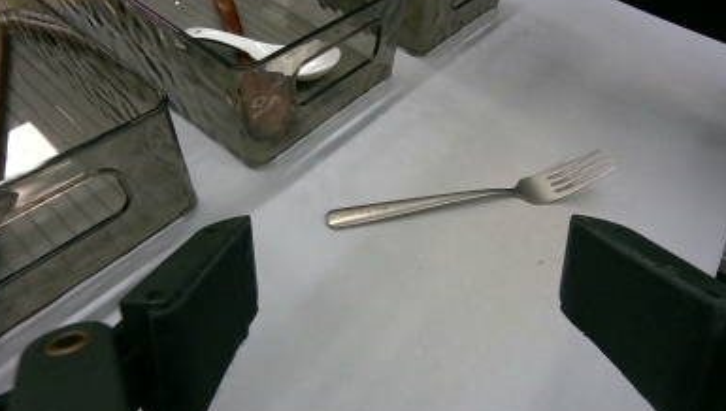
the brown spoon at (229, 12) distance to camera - 34 cm
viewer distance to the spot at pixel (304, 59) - 23 cm
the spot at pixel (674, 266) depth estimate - 7 cm
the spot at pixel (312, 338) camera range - 20 cm
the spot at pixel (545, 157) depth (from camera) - 30 cm
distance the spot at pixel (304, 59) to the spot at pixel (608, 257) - 20 cm
